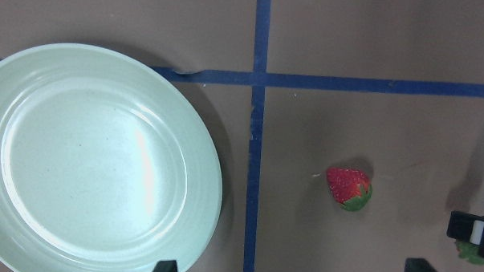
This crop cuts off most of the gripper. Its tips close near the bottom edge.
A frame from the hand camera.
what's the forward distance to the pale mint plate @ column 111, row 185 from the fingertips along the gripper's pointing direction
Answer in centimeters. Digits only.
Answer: 13.6
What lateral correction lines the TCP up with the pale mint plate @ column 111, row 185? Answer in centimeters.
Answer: left 13.4
